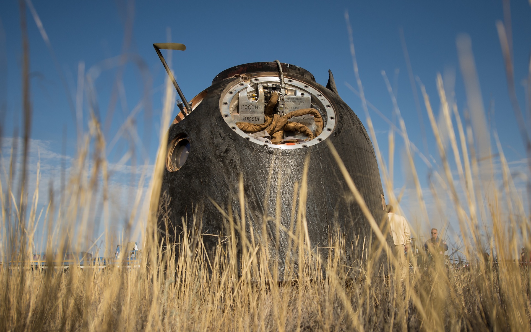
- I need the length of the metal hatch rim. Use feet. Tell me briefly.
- around 3.8 ft
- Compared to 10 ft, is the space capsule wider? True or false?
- False.
